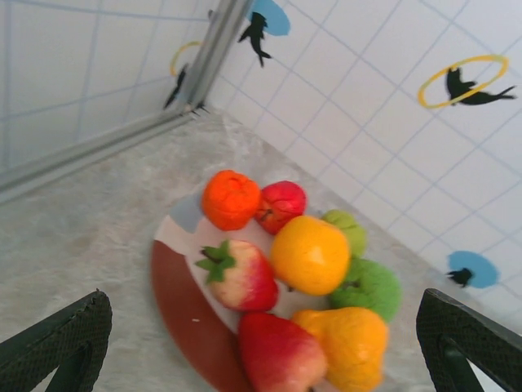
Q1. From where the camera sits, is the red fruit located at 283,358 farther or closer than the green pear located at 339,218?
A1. closer

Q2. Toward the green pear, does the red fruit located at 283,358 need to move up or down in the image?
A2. up

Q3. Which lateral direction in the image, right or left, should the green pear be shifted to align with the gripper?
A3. left

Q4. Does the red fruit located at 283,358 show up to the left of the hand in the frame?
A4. no

